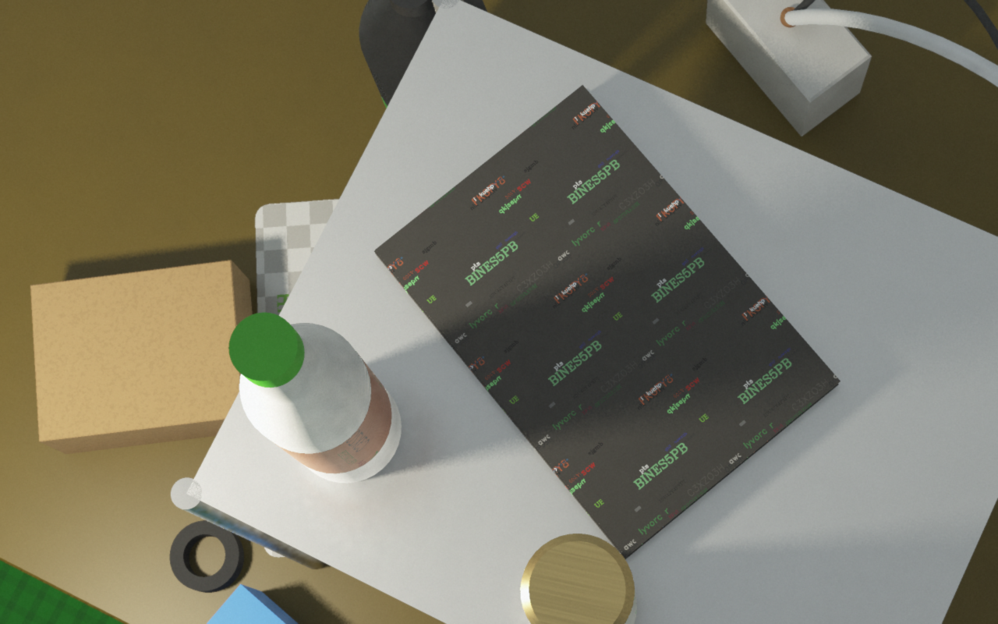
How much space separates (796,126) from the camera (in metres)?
1.48

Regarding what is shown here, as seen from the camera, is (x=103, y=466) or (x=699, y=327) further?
(x=103, y=466)

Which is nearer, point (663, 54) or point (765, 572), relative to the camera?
point (765, 572)

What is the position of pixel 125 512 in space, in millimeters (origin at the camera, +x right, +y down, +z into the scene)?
(-286, 154, 1463)

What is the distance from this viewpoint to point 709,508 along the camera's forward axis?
1020mm

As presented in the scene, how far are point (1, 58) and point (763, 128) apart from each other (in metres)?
0.62

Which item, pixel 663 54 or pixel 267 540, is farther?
pixel 663 54

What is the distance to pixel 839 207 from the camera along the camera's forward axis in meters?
1.05

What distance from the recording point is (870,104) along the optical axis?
148.5 centimetres

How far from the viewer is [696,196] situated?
1057 millimetres

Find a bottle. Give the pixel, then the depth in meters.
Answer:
(314, 397), 0.873 meters

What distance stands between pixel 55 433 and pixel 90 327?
8.3 centimetres

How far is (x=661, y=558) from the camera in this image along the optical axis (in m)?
1.02

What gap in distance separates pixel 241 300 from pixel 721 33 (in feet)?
1.40

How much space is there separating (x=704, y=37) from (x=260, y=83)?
35.5 centimetres

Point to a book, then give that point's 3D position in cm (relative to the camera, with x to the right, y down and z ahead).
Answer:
(606,320), at (5.8, 0.5, 103.5)

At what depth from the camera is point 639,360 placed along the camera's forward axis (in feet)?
3.38

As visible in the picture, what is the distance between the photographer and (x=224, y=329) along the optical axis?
141.7 cm

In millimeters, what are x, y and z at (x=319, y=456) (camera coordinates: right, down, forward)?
(-88, 71, 937)
